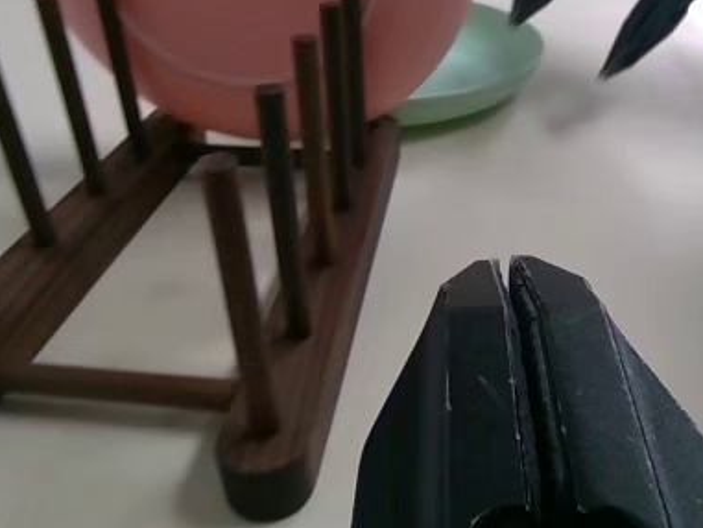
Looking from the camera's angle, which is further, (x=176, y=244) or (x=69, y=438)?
(x=176, y=244)

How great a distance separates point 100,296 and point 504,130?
215 millimetres

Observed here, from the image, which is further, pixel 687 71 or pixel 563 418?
pixel 687 71

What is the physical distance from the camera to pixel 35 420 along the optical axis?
23.0cm

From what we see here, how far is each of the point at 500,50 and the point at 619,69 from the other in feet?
0.356

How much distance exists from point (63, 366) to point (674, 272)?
0.214 meters

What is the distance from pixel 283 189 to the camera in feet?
0.647

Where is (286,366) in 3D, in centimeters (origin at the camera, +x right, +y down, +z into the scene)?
(-1.8, 2.9, 21.4)

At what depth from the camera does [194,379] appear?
0.221m

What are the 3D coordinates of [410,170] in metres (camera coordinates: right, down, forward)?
(0.029, -0.045, 0.347)

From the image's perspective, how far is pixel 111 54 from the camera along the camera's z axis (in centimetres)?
30.8

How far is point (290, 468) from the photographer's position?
7.41 inches

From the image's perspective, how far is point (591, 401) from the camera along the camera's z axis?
0.220 feet

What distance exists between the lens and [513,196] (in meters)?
0.321

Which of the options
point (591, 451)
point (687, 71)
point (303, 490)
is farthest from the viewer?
point (687, 71)

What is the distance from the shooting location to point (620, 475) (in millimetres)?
61

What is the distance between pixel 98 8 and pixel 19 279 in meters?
0.116

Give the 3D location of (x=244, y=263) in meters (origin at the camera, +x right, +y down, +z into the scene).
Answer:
(-0.023, 0.000, 0.167)

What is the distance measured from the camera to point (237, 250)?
0.164 metres

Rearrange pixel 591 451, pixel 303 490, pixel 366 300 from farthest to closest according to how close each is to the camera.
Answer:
pixel 366 300 > pixel 303 490 > pixel 591 451

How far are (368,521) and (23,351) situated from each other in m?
0.208

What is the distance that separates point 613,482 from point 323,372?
0.157 meters
